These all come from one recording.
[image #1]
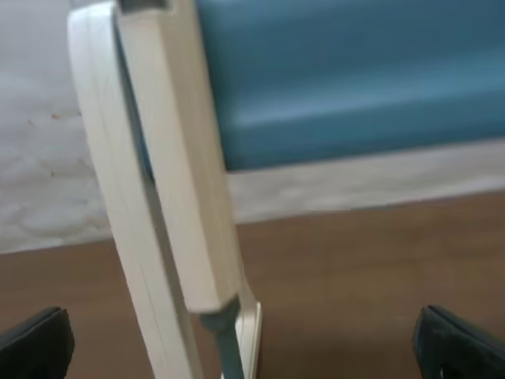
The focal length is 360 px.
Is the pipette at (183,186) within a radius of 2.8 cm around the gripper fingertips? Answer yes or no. No
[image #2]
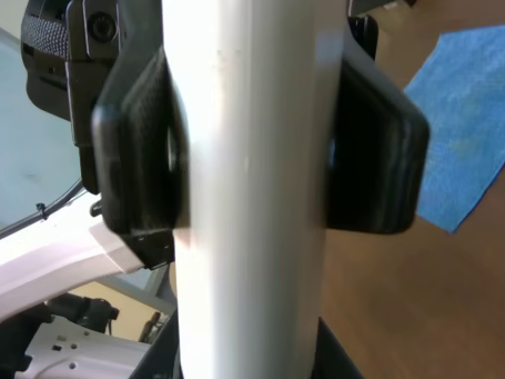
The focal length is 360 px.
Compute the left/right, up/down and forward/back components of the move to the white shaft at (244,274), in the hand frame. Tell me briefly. Should be 0.1 cm right, 3.6 cm up and 2.1 cm back.
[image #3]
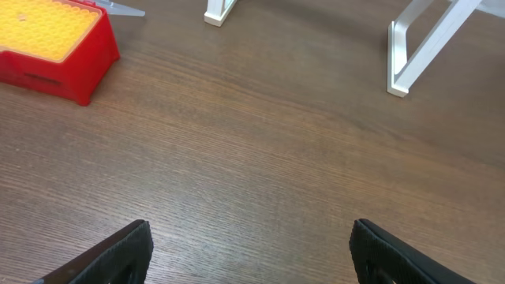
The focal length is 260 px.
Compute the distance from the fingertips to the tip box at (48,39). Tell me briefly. About 26.5 cm from the tip box at (48,39).
